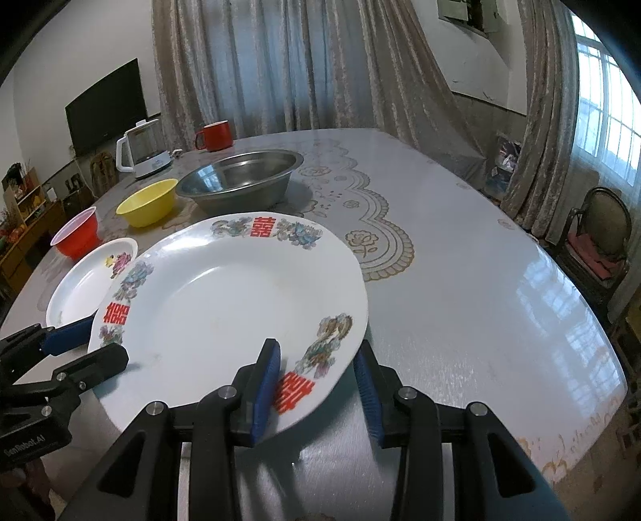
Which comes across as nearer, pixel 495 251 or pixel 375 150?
pixel 495 251

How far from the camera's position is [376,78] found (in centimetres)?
120.4

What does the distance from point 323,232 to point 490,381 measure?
0.164m

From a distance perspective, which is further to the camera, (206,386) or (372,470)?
(206,386)

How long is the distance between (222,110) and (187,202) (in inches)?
62.66

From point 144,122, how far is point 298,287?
29.33 inches

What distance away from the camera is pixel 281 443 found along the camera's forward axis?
0.109 m

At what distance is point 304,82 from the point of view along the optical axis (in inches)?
51.60

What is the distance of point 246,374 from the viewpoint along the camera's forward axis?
3.39 inches

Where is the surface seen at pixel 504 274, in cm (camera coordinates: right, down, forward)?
(19.5, -0.6, 20.1)

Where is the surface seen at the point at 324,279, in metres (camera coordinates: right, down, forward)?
(0.005, 0.000, 0.153)

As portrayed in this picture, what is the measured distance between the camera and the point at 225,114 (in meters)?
1.417

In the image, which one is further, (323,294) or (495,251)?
(495,251)

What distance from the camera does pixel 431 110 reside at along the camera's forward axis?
1.275 metres

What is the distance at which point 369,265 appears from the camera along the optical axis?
0.714 ft

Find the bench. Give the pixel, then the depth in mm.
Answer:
(461,321), 169 mm

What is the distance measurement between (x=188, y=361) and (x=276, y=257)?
98 millimetres

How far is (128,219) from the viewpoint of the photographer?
28.2 centimetres
